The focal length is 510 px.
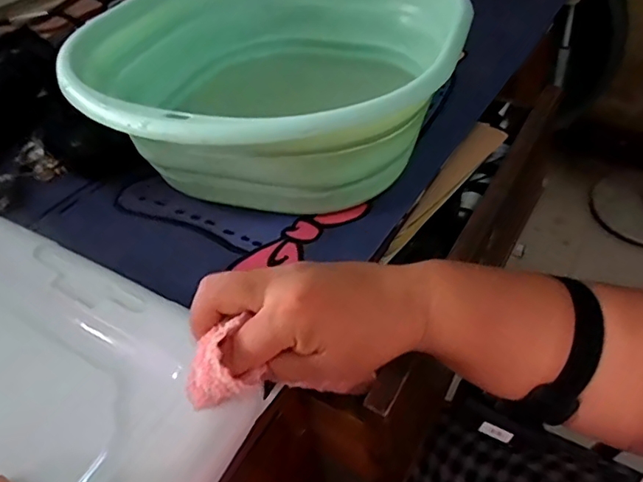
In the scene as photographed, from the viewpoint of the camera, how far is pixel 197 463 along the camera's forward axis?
32.2cm

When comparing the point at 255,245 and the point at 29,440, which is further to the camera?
the point at 255,245

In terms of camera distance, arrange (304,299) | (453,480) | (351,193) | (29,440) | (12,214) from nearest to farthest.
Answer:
(304,299), (29,440), (351,193), (12,214), (453,480)

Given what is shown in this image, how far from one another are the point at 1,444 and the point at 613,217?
144.6 cm

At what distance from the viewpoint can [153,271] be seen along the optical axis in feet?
1.436

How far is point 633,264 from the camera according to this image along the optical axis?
131.1 cm

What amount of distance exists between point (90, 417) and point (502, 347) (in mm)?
255

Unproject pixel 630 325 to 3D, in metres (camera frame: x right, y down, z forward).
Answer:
(0.205, 0.056, 0.319)

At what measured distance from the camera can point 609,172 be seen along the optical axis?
1489 millimetres

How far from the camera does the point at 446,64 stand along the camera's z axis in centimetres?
37.0

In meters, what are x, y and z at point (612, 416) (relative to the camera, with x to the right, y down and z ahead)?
(0.191, 0.115, 0.320)

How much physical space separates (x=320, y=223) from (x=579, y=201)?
1.253 meters

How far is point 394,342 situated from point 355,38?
0.399 metres

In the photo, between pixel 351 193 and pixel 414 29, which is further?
pixel 414 29

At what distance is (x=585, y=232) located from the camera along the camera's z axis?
136.0cm

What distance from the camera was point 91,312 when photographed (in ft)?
1.253

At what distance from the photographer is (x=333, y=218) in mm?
444

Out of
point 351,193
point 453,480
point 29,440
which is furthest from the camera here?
point 453,480

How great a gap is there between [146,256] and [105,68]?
0.175 metres

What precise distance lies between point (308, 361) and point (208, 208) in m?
0.205

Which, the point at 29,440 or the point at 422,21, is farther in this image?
the point at 422,21

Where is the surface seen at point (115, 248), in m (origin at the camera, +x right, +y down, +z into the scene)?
(-0.168, 0.005, 0.457)

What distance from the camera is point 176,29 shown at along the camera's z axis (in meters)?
0.553
